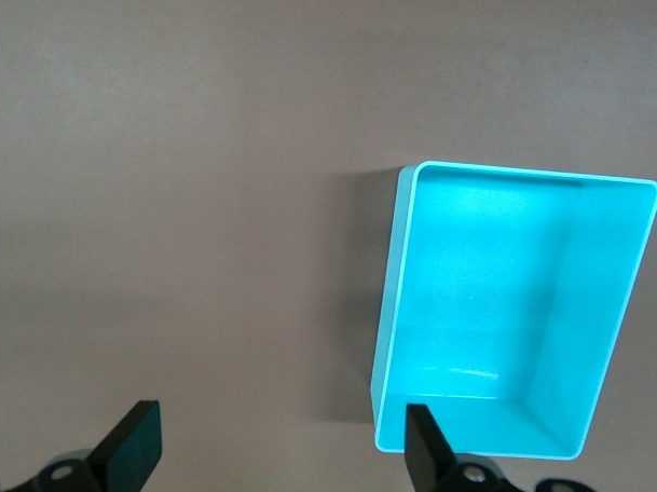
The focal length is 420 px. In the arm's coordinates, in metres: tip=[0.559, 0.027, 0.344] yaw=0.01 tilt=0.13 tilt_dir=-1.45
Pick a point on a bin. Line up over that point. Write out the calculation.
Bin: at (392, 281)
Where the gripper would land: (297, 238)
Offset right in the image: about 0.106 m
Offset up in the image: about -0.040 m
Image right, in the arm's axes = (cos(yaw), sin(yaw)) = (cos(0.01), sin(0.01)) = (1.000, 0.010)
Image up, in the arm's axes = (-sin(yaw), cos(yaw)) = (-0.010, 1.000)
Move = offset right * image right + offset up * image up = 0.106 * (1.000, 0.010) + (-0.040) * (-0.010, 1.000) = (0.106, -0.039) m
New position = tip + move = (0.559, 0.027) + (0.106, -0.039) = (0.665, -0.012) m
Length of the move = sqrt(0.106^2 + (-0.039)^2) = 0.113 m
Lined up already (within 0.02 m)? 0.113 >= 0.02, so no
